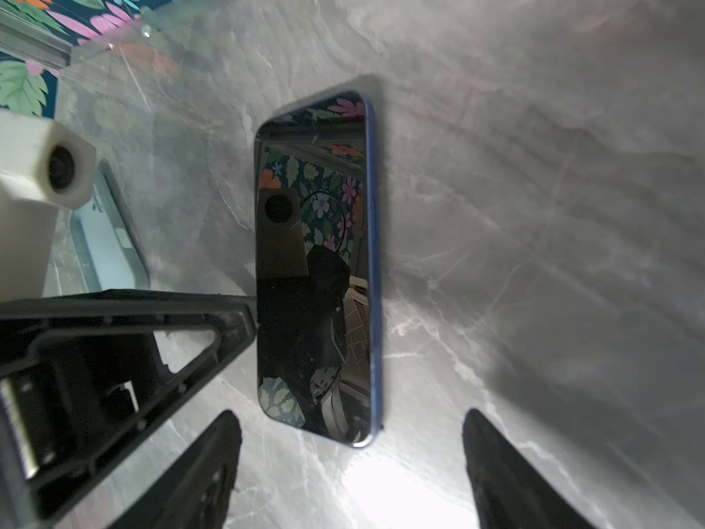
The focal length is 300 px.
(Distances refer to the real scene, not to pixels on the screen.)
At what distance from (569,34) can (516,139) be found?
3.7 cm

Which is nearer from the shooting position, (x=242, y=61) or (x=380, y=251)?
(x=380, y=251)

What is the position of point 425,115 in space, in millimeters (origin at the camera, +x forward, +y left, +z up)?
(130, -33, 62)

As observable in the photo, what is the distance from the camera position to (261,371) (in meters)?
0.161

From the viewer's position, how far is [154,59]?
0.820 ft

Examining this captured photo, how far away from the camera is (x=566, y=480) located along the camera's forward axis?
4.08 inches

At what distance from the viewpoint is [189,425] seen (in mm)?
204

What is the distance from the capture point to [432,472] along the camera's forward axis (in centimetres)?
12.5

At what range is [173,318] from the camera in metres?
0.124

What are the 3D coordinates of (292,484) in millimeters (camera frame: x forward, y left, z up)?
(160, 32, -110)

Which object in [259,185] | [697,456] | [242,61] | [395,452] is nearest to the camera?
[697,456]

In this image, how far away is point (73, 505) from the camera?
95 millimetres

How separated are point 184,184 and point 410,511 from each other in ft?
0.768

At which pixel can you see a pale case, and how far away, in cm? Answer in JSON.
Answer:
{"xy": [111, 247], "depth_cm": 26.6}

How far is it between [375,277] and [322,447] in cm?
8.7

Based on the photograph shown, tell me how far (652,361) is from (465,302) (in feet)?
0.184

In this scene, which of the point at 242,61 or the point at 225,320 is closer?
the point at 225,320

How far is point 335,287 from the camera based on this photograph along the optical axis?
13.9cm
